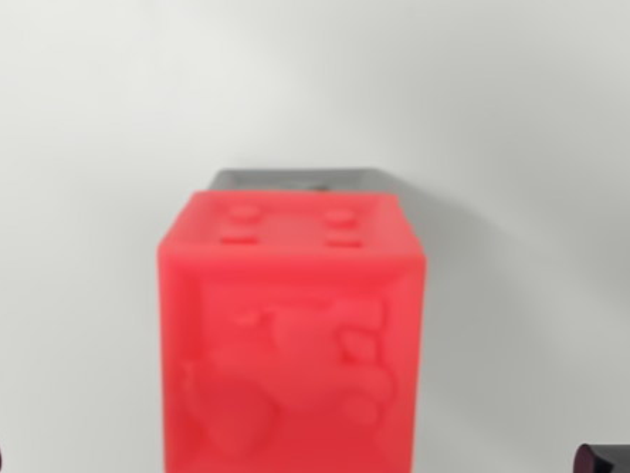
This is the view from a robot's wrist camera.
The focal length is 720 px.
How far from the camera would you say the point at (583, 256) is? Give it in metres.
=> About 0.255 metres from the camera.
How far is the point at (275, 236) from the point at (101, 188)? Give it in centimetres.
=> Roughly 11.3 centimetres in a straight line.
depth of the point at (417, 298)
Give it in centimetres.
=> Estimated at 14.8 centimetres.
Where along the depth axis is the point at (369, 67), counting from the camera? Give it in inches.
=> Around 9.4 inches.
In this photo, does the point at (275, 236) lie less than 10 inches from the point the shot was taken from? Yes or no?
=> yes
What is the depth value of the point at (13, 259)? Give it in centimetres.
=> 25.3 centimetres or so.
